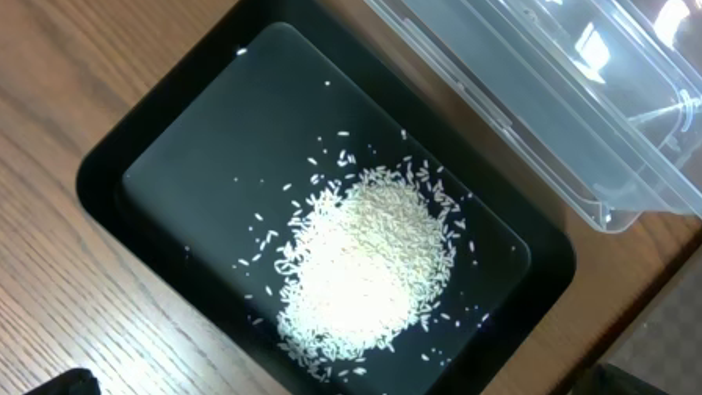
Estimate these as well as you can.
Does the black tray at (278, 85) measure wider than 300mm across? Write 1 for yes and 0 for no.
0
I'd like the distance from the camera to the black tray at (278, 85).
34.8cm
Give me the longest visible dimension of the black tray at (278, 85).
29.5cm
